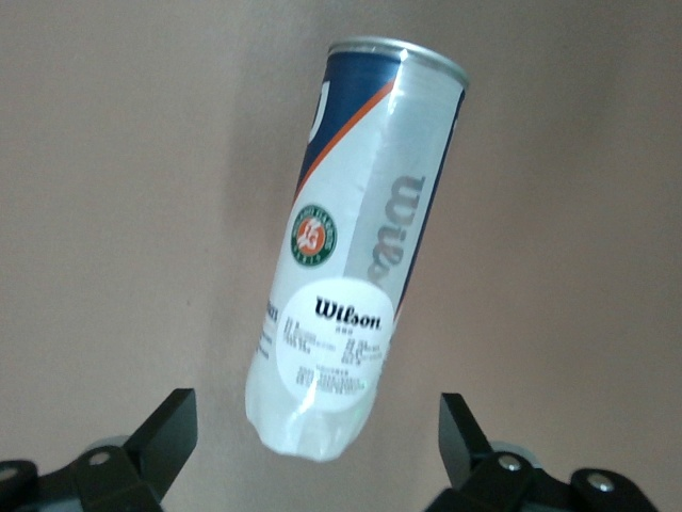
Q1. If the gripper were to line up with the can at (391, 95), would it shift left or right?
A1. right

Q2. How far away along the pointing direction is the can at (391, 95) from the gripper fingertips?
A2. 0.030 m

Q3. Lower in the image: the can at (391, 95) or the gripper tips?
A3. the gripper tips

